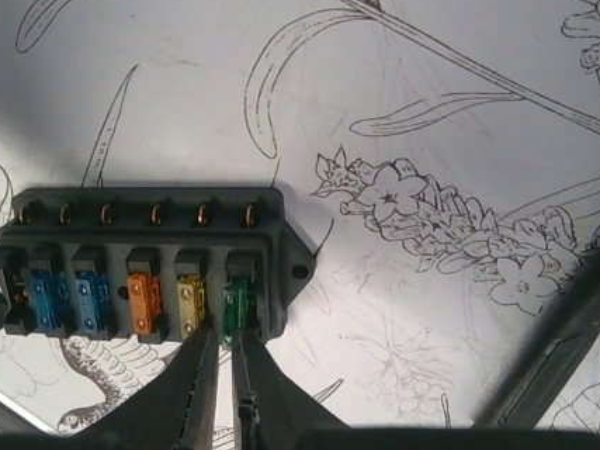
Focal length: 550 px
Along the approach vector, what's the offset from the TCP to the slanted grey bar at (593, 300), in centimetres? Looks like 1.6 cm.
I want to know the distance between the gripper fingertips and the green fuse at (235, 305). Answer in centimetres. That's about 1.7 cm.
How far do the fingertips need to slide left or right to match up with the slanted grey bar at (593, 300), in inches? Roughly 4.4 in right for the slanted grey bar at (593, 300).
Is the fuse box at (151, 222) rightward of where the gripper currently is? No.
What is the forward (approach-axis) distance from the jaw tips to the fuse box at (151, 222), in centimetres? Approx. 4.2 cm.
